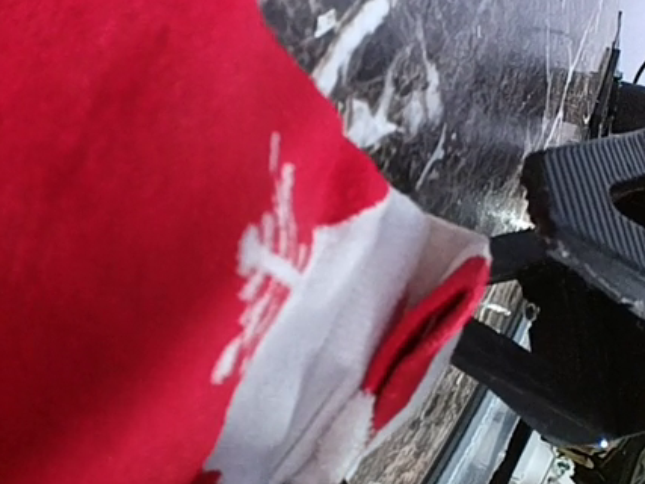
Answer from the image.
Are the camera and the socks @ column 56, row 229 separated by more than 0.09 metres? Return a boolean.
False
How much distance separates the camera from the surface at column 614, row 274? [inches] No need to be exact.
Approximately 3 inches.
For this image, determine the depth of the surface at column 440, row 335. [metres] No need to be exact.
0.09 metres.
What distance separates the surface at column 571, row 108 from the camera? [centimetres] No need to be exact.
31 centimetres or so.
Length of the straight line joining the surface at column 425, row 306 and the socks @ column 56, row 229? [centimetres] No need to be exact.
~6 centimetres
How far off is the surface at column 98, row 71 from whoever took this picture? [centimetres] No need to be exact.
I'd estimate 4 centimetres.
